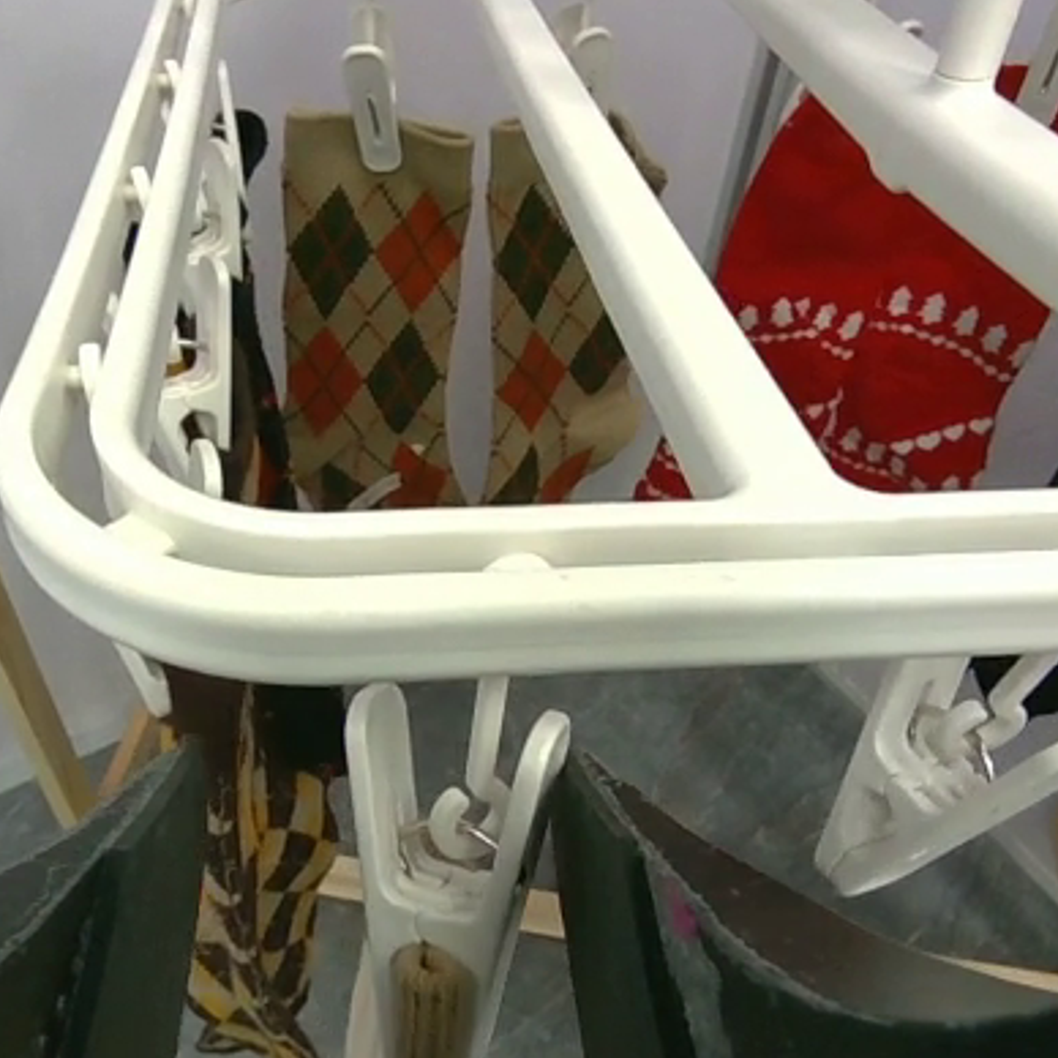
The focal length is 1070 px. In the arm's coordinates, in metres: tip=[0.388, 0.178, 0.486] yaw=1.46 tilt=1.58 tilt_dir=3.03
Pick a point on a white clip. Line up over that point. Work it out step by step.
White clip: pixel (369, 47)
Spot straight below the gripper: (376, 772)
Error right in the image ≈ -0.004 m
Error up in the image ≈ 0.309 m
Image right, in the arm's axes = (cos(yaw), sin(yaw)) = (cos(1.46), sin(1.46)) = (0.111, 0.994)
Image up, in the arm's axes = (-sin(yaw), cos(yaw)) = (-0.994, 0.111)
Move = error right * image right + error up * image up = -0.004 * (0.111, 0.994) + 0.309 * (-0.994, 0.111) = (-0.308, 0.030) m
Goal = tip + move = (0.388, 0.178) + (-0.308, 0.030) = (0.080, 0.208) m
Length of the move = sqrt((-0.308)^2 + 0.030^2) = 0.309 m
Already lined up (within 0.02 m)? 0.309 >= 0.02, so no
